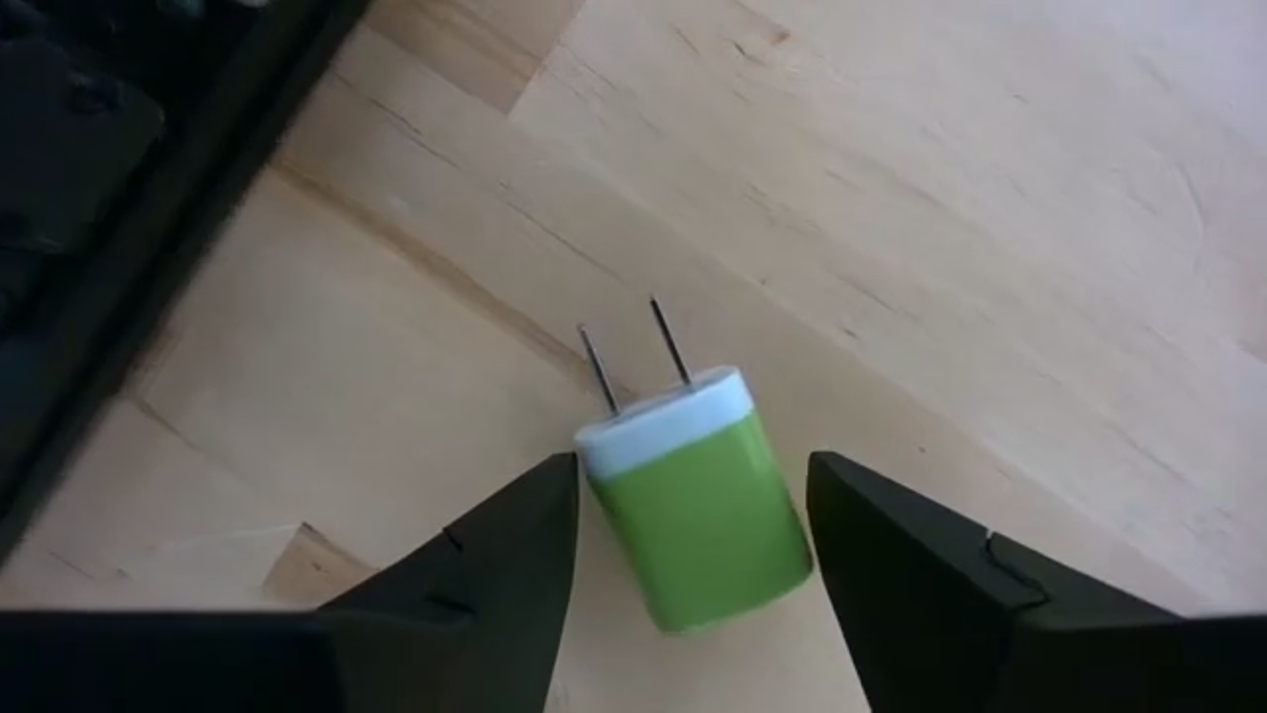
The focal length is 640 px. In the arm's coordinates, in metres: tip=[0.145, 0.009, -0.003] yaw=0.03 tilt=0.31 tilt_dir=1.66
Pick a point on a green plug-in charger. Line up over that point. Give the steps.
Green plug-in charger: pixel (687, 484)
Going straight down, the gripper lands at: (698, 474)
Gap right in the picture ≈ -0.003 m
Gap up in the picture ≈ 0.002 m
Picture right, in the arm's axes = (cos(yaw), sin(yaw)) = (cos(0.03), sin(0.03)) = (1.000, 0.030)
Picture up, in the arm's axes = (-sin(yaw), cos(yaw)) = (-0.030, 1.000)
Move = gap right · picture right + gap up · picture up = -0.003 · (1.000, 0.030) + 0.002 · (-0.030, 1.000) = (-0.003, 0.002) m
New position = tip + move = (0.145, 0.009) + (-0.003, 0.002) = (0.142, 0.011) m
Distance to move = √((-0.003)² + 0.002²) = 0.004 m
Lined up to begin with (within 0.02 m)? 0.004 < 0.02, so yes
